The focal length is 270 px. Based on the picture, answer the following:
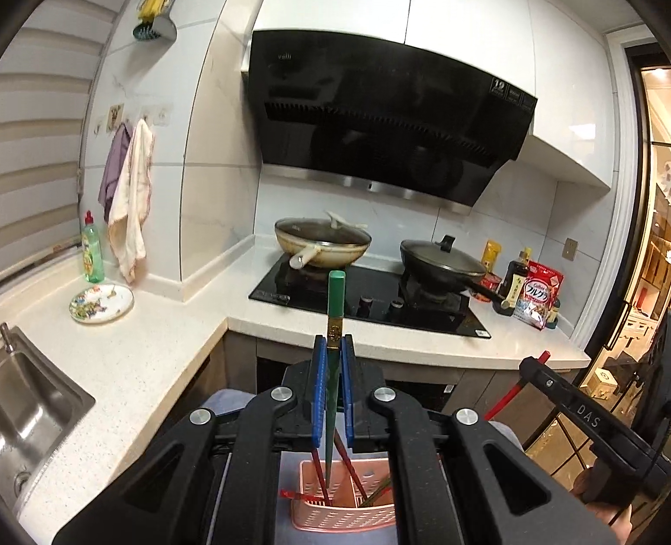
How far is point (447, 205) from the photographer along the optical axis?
1024 millimetres

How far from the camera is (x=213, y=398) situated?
445 millimetres

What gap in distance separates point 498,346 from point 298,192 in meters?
0.963

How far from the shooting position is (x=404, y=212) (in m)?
1.098

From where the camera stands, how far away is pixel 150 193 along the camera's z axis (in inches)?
21.05

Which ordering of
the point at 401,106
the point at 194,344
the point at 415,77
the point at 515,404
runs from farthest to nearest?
the point at 515,404
the point at 401,106
the point at 415,77
the point at 194,344

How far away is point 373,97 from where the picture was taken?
65.3cm

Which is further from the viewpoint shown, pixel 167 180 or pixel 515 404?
pixel 515 404

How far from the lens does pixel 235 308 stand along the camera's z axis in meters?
0.663

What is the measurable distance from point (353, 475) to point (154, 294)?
67.4 cm

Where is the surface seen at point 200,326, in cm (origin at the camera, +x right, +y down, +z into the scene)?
(-31.5, 12.7, 55.6)

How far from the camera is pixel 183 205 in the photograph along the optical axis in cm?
56.1

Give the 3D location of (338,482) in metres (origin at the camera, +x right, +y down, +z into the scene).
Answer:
(0.005, 0.265, 0.260)

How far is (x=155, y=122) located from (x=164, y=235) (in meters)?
0.298

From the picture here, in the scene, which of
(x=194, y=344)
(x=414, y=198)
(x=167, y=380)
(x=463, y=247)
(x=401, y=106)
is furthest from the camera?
(x=463, y=247)

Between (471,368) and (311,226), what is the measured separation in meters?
0.646

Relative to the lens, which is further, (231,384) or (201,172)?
(231,384)

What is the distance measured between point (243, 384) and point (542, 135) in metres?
1.248

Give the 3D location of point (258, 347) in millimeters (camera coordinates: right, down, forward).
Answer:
(-204, 200, 669)

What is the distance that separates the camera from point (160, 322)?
527mm

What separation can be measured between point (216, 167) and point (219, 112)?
16.5cm

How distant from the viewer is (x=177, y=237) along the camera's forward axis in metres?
0.575

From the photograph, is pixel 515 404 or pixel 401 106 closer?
pixel 401 106
